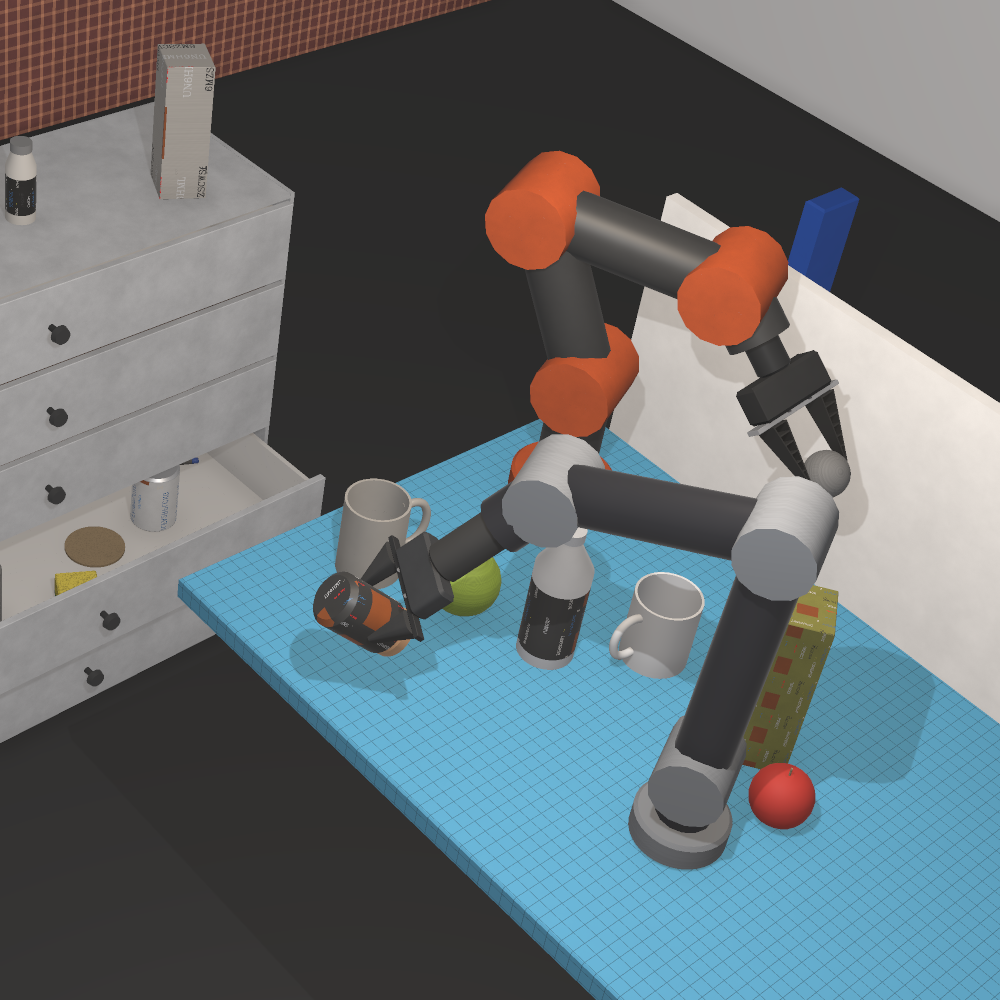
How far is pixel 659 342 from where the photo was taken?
2619 millimetres

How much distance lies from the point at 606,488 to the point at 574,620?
1.061 feet

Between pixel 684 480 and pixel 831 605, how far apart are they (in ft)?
2.119

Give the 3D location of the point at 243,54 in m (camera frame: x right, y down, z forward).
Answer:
(-0.612, -1.062, 4.683)

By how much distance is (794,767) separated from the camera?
6.801 feet

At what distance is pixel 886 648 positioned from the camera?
2.340 metres

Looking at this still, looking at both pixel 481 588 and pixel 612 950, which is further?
pixel 481 588

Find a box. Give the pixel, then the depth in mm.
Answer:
(792,679), 2062 mm

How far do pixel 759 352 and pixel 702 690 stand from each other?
0.503m

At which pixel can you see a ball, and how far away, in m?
(829, 471), 2.266 m

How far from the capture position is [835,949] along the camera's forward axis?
197.2 centimetres

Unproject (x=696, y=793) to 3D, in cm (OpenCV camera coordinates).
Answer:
(19.6, 29.2, 195.6)

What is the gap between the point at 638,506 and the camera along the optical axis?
1863 mm

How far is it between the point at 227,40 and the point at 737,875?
3109 millimetres

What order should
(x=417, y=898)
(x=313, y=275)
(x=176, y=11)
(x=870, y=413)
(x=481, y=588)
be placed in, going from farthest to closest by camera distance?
(x=176, y=11), (x=313, y=275), (x=417, y=898), (x=870, y=413), (x=481, y=588)

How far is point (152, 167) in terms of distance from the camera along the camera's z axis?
9.463 ft

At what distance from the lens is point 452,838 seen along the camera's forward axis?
200.4 centimetres

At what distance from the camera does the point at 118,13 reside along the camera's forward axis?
433.5 centimetres

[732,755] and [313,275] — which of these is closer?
[732,755]
